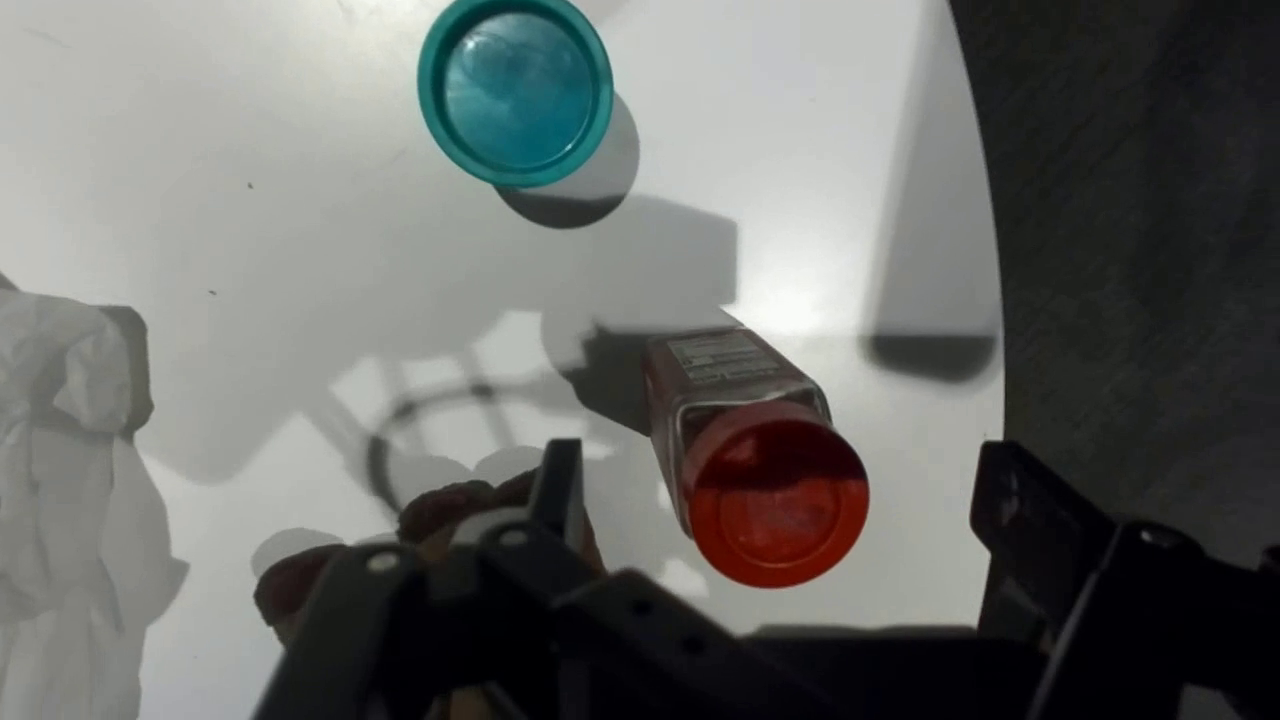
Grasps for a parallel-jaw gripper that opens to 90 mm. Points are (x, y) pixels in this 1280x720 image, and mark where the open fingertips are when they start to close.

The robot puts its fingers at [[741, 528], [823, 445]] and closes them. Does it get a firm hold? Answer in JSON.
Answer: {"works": false, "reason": "too_narrow"}

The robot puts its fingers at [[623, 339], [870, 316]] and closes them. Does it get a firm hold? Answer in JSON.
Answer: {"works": false, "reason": "slips"}

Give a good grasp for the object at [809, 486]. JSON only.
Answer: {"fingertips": [[631, 475], [865, 438]]}

